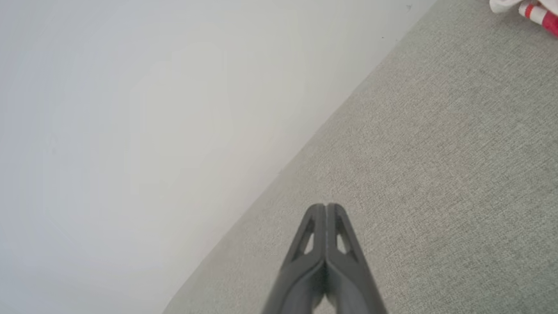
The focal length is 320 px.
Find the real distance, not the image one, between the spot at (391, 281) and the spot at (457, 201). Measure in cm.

I get 6.4 cm.

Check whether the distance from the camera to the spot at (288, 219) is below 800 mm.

Yep.

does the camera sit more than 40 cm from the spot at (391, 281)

Nope.

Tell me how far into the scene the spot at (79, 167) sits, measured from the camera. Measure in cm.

The camera is 63.3 cm from the spot at (79, 167).

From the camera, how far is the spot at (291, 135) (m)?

Maybe 0.616 m.

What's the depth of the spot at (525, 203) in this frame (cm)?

Close to 14.3 cm.

